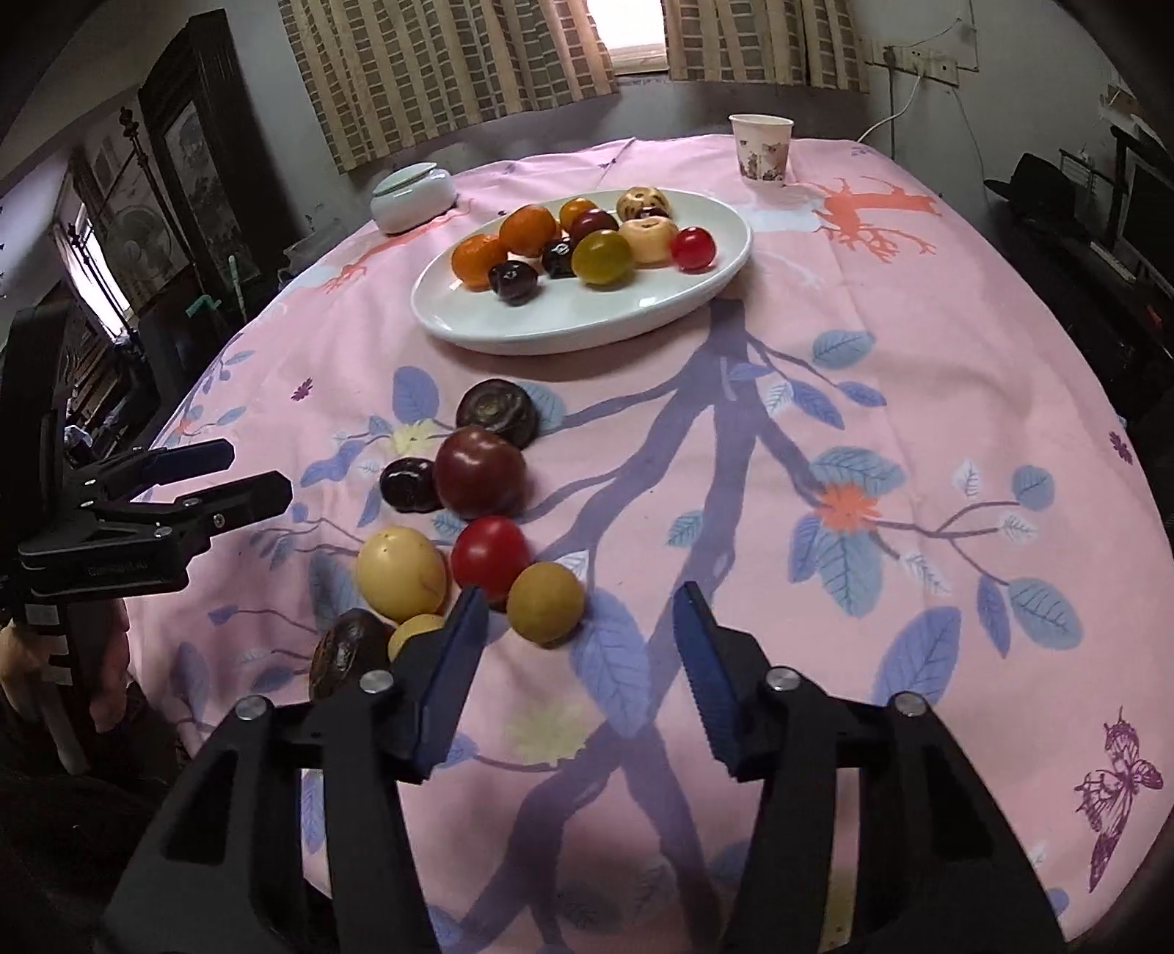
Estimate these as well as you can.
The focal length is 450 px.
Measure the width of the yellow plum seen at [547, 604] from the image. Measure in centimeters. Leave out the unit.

2.7

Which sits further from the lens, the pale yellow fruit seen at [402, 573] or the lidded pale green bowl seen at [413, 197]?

lidded pale green bowl

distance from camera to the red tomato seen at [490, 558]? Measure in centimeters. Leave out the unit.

16.0

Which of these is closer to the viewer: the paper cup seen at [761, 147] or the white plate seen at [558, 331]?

white plate

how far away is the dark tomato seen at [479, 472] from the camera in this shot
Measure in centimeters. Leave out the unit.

17.9

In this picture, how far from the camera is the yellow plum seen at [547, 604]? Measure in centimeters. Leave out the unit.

14.6

